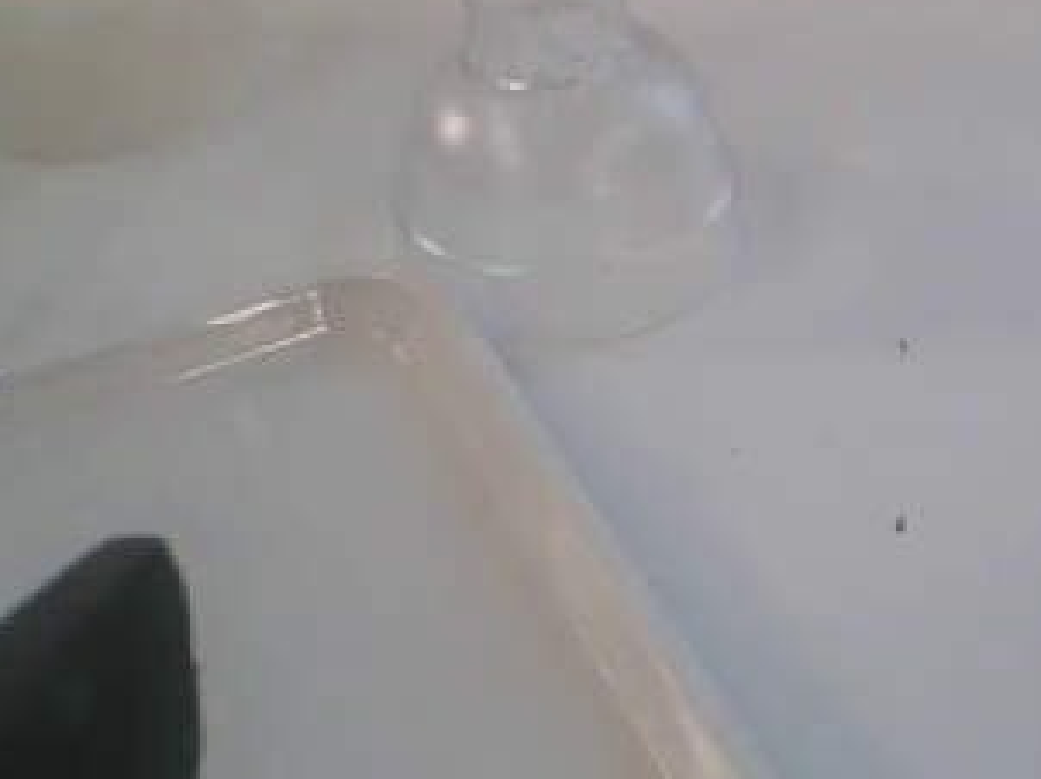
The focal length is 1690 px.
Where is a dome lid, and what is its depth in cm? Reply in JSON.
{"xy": [567, 163], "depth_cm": 39.2}
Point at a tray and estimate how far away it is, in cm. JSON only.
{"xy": [698, 770], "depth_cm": 29.6}
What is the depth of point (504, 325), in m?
0.406
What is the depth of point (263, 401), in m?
0.392
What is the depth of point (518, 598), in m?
0.335
